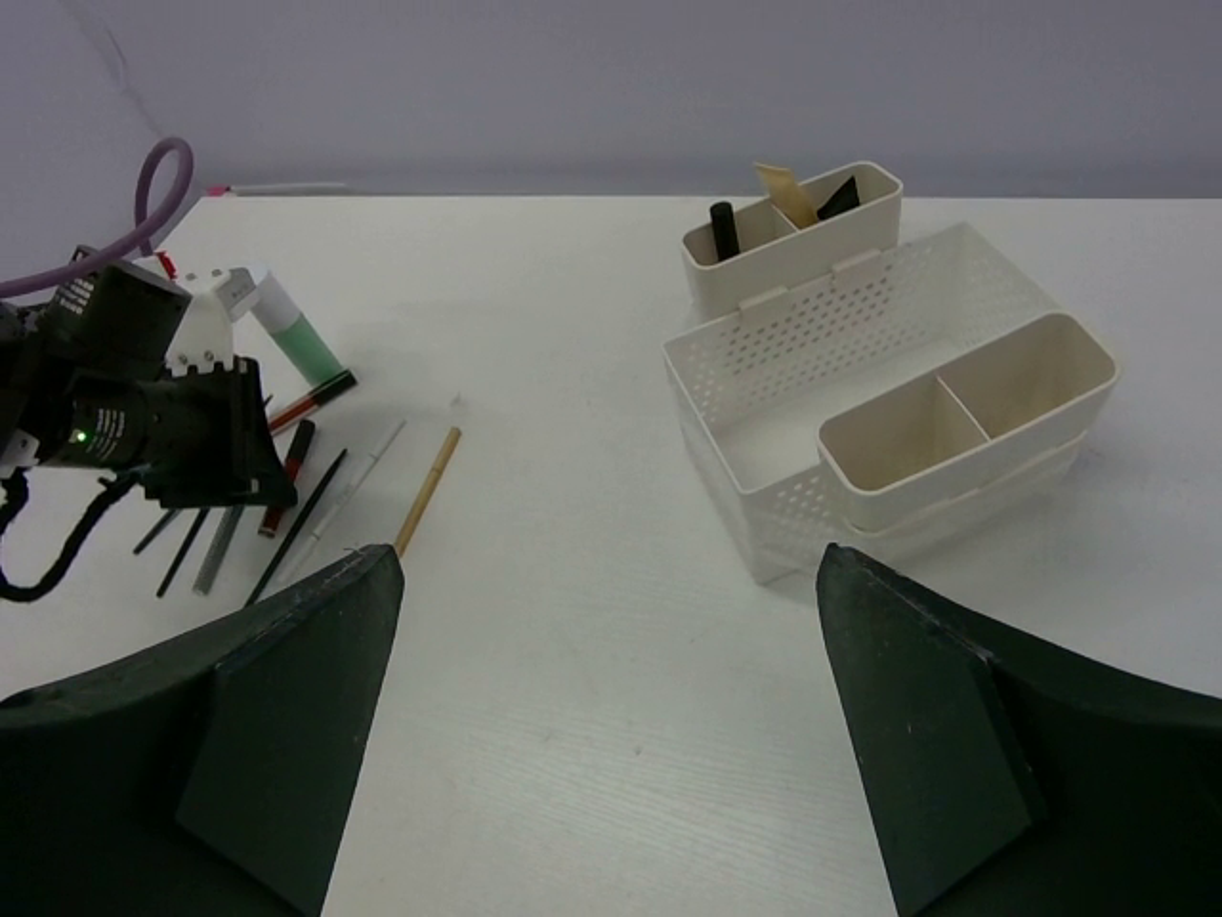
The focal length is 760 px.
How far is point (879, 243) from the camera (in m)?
0.44
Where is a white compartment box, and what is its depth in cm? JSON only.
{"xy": [802, 514], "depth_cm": 37.5}
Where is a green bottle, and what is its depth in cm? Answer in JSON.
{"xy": [296, 337], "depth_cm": 59.0}
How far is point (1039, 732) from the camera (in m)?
0.07
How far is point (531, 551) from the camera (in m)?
0.50
